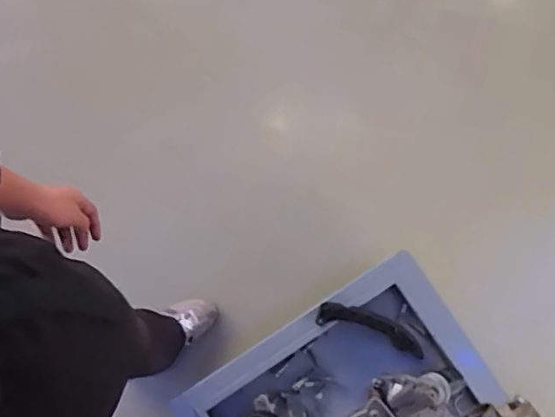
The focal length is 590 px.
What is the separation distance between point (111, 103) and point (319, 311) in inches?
39.69

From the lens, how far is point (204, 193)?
195.5 centimetres

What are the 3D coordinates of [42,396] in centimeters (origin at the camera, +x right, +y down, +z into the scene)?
(-19.0, 15.3, 47.9)

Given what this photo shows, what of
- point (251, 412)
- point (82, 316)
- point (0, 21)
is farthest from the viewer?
point (0, 21)

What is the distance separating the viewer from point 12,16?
176.1 cm

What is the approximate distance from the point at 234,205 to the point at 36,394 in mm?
1494

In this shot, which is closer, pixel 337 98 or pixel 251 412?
pixel 251 412

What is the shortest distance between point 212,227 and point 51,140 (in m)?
0.552

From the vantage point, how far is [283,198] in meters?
2.013

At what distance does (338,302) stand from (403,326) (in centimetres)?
14.9

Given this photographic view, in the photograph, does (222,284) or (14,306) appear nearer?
(14,306)

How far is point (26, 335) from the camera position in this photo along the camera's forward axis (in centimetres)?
47.2

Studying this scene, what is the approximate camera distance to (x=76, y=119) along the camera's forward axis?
1830 millimetres

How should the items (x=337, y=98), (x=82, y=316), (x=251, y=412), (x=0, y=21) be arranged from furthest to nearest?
(x=337, y=98)
(x=0, y=21)
(x=251, y=412)
(x=82, y=316)

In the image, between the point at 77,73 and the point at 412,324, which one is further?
the point at 77,73

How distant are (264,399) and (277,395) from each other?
1.80 inches

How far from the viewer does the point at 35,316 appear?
49.1cm

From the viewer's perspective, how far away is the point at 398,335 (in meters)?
1.242

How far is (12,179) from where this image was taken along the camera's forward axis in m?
0.678

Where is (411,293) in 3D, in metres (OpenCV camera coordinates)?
(0.295, 0.187, 1.282)

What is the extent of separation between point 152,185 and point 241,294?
458mm

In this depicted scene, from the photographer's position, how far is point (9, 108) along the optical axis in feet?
5.783

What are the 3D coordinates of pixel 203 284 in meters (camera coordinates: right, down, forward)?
(-0.237, 0.245, 1.886)
